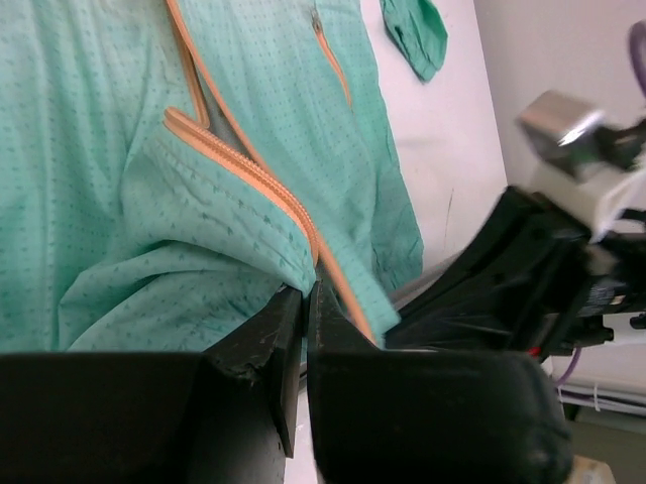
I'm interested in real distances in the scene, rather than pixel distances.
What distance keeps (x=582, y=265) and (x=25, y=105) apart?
0.299 meters

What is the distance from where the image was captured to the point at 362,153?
363 mm

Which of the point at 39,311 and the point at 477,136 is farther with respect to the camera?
the point at 477,136

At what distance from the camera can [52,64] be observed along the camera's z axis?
20.4 cm

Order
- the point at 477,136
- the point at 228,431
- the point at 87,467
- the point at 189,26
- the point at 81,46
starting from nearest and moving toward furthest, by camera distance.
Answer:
the point at 87,467 < the point at 228,431 < the point at 81,46 < the point at 189,26 < the point at 477,136

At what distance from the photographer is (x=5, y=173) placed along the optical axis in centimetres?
18.1

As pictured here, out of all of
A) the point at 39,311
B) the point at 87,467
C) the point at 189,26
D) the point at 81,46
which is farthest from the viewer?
the point at 189,26

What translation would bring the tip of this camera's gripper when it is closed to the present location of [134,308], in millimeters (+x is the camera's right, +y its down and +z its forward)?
(-81, 12, 33)

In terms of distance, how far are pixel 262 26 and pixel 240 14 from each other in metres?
0.021

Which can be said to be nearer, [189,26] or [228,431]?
[228,431]

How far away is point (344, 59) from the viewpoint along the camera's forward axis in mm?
381

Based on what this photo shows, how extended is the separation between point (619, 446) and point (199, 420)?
3920 mm

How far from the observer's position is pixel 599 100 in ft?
2.013

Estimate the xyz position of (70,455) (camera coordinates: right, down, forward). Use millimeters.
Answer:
(-19, 16, 29)

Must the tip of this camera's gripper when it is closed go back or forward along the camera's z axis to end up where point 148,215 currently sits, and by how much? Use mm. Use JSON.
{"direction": "forward", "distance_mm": 32}

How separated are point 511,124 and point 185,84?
2.042ft

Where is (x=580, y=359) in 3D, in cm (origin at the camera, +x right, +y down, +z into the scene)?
(46.7, 20.6, 71.0)

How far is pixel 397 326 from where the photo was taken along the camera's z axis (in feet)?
0.817

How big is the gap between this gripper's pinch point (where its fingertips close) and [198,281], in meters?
0.057

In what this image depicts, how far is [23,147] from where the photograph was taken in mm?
189

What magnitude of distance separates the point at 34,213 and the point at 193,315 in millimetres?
90

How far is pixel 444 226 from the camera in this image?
20.14 inches

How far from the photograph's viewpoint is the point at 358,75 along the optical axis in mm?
396

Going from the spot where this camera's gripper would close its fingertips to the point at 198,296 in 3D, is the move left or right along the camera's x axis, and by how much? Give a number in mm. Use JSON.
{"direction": "left", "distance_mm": 50}

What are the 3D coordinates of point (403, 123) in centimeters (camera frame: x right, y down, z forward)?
(9.3, -14.2, 46.1)

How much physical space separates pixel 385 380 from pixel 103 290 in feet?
0.615

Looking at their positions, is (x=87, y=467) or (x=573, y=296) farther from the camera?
(x=573, y=296)
